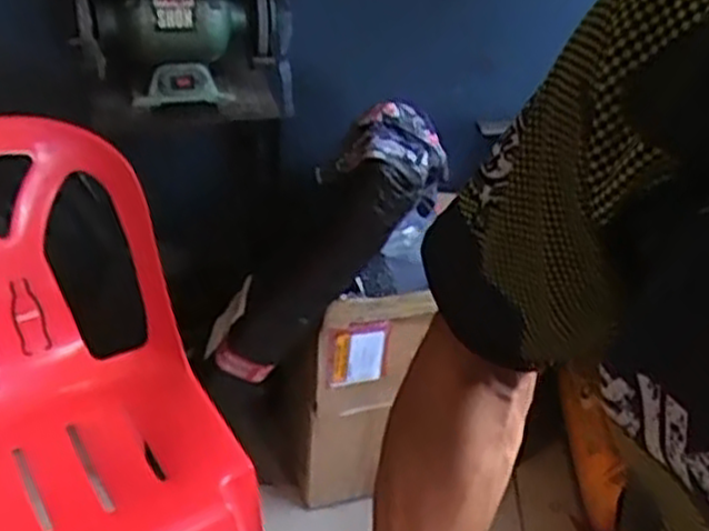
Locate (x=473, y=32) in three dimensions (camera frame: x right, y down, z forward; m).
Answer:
(0.199, -0.388, 1.375)

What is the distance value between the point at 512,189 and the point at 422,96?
3.351 ft

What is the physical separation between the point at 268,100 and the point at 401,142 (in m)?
0.35

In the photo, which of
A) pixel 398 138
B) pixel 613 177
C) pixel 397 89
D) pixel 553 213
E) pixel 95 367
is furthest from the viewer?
pixel 397 89

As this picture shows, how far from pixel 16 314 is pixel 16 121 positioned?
0.926ft

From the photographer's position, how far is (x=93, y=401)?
1.26 meters

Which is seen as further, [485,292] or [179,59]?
[179,59]

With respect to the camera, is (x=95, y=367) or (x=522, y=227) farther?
(x=95, y=367)

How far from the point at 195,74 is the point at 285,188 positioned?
232 mm

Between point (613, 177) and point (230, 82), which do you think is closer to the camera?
point (613, 177)

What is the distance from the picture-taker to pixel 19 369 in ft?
4.03

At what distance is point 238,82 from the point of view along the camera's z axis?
1.36m

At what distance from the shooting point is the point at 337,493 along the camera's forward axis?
152.4 cm

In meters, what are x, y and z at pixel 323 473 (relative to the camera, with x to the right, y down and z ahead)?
(-0.055, 0.375, 1.481)

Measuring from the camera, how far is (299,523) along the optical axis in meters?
1.52

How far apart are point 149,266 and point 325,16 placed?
49.8 cm

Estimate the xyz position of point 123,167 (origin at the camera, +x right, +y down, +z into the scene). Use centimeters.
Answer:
(-35.2, -15.0, 126.1)

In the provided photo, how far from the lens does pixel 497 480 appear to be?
510mm

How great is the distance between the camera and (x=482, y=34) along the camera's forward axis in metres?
1.37

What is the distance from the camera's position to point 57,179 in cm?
124.4

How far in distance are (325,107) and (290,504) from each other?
730 millimetres

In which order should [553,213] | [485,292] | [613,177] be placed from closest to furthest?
[613,177] < [553,213] < [485,292]

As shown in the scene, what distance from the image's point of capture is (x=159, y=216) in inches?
57.04
